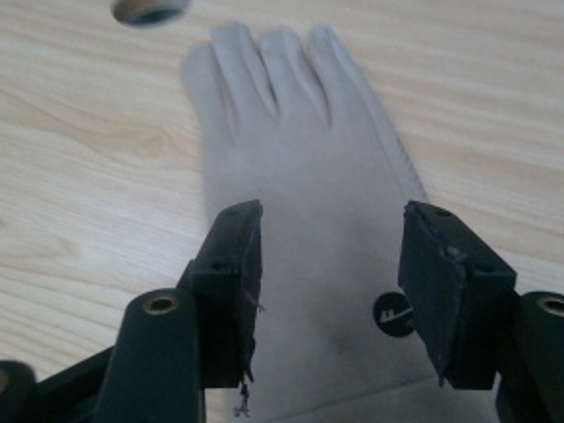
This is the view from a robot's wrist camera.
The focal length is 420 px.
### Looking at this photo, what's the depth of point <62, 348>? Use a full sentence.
Point <62, 348> is at a depth of 5.8 inches.

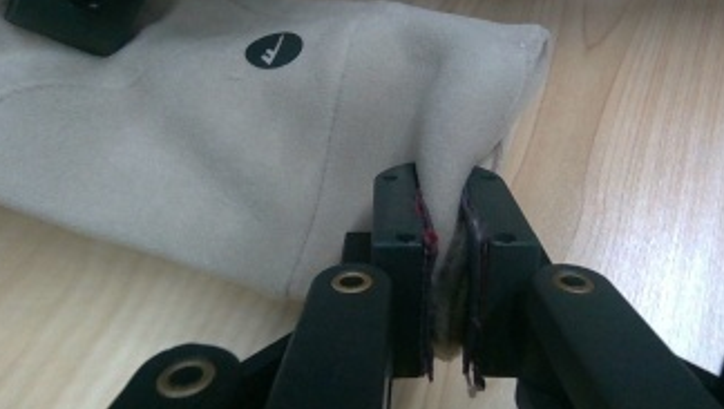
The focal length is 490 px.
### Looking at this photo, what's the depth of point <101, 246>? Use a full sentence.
Point <101, 246> is at a depth of 6.6 inches.

